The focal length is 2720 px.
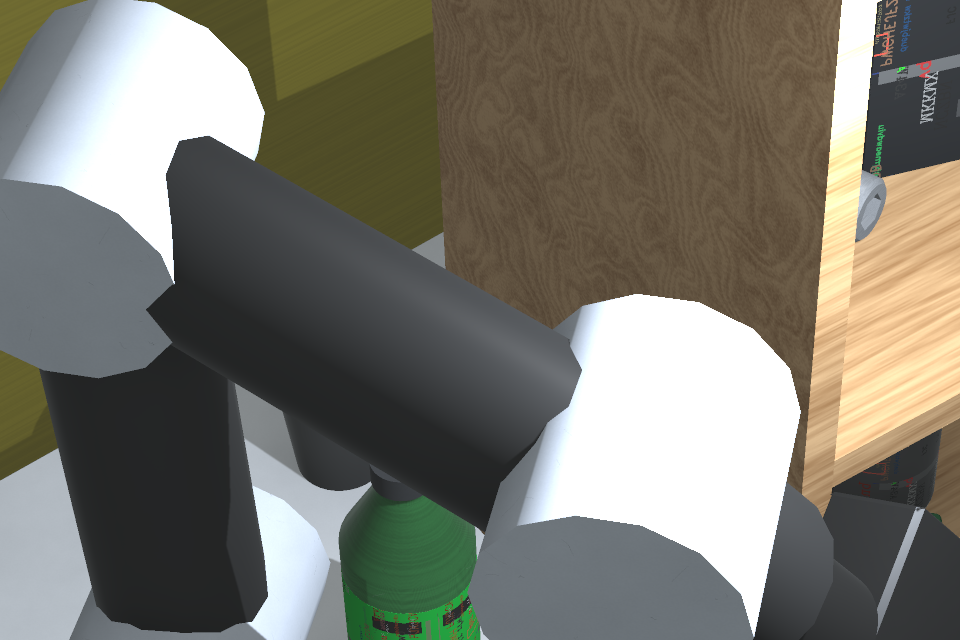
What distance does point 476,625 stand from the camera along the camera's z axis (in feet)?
4.34

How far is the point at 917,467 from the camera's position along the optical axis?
1.40 meters

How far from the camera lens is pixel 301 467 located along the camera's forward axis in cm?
148.3

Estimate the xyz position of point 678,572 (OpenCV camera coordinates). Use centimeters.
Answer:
(6.4, 8.2, 88.0)

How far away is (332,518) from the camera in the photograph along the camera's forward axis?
57.76 inches

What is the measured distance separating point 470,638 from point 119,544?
27.0 cm

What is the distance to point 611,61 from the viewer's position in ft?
3.63

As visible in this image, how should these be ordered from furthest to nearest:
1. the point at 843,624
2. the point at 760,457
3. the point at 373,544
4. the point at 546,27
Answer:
1. the point at 373,544
2. the point at 546,27
3. the point at 843,624
4. the point at 760,457

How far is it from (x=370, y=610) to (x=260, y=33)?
553 millimetres

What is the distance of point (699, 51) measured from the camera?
1.04 metres

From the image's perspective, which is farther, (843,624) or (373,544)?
(373,544)

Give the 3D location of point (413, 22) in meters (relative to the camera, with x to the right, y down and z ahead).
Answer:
(-0.044, -0.199, 1.817)

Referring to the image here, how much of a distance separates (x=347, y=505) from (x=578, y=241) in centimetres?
32.3

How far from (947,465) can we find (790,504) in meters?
0.53

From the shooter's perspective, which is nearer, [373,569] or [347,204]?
[373,569]

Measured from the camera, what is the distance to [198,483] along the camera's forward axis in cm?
107.9

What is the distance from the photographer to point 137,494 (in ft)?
3.52
